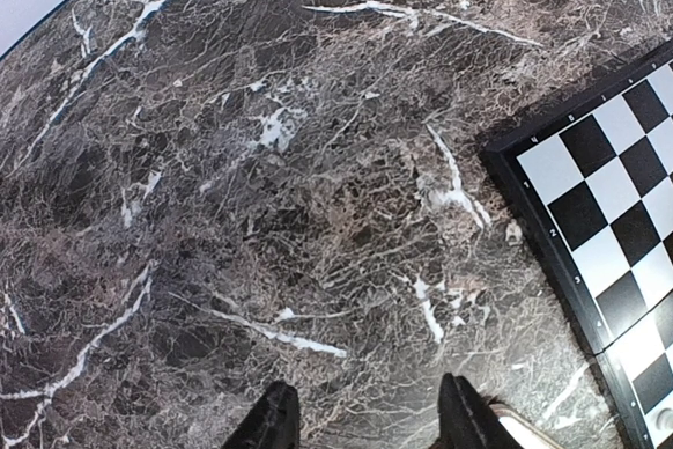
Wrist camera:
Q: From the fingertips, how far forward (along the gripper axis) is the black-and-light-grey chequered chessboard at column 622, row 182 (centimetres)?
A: About 13.2 cm.
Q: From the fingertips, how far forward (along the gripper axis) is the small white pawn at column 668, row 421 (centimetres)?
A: About 3.4 cm.
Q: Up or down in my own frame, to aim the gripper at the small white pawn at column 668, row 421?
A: Go down.
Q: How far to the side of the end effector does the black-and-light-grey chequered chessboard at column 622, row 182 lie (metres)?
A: Around 0.160 m right.
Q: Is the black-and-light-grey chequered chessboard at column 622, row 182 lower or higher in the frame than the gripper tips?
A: The black-and-light-grey chequered chessboard at column 622, row 182 is higher in the frame.
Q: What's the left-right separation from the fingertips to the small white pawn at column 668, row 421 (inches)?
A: Just about 7.9 in right.
